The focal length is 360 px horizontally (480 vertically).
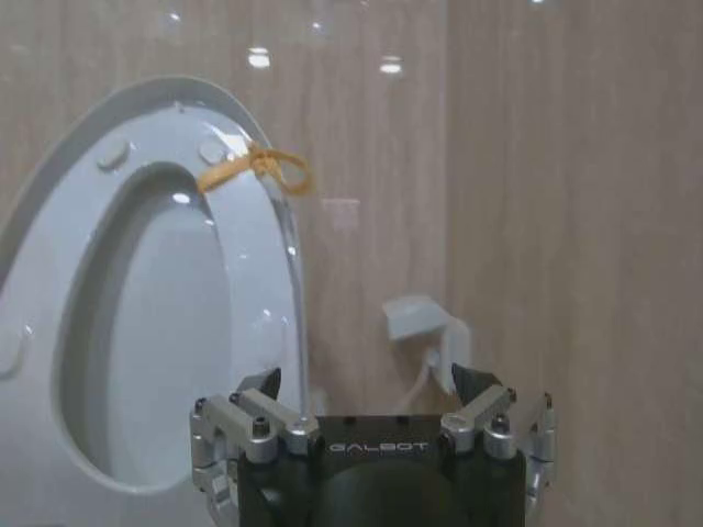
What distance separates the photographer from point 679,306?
0.883ft

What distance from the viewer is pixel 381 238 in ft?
2.47

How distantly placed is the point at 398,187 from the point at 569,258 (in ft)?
1.35

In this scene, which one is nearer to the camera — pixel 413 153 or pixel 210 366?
pixel 210 366

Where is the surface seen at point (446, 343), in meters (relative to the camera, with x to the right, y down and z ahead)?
(0.170, 0.100, 0.655)

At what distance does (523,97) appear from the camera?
49.4 cm

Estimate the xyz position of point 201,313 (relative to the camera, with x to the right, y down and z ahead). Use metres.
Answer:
(-0.208, 0.044, 0.481)

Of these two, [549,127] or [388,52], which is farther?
[388,52]

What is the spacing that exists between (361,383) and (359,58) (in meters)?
0.52

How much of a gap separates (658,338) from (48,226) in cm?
64.5

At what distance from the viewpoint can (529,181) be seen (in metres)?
0.48

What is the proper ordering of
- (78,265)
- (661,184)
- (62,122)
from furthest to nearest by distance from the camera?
(62,122) > (78,265) > (661,184)

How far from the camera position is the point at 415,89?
76.7 cm

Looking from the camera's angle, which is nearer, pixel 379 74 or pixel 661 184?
pixel 661 184

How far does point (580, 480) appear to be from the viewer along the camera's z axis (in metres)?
0.38

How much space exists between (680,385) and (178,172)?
21.85 inches

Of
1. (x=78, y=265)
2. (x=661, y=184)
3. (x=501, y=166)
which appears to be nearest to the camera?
(x=661, y=184)

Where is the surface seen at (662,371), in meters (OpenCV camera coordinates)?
(0.249, 0.061, 0.283)

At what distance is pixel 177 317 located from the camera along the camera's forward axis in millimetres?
477

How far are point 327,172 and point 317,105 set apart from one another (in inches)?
4.29

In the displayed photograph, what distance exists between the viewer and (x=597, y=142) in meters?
0.36

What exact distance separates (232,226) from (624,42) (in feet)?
1.43

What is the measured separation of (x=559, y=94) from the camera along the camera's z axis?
415mm
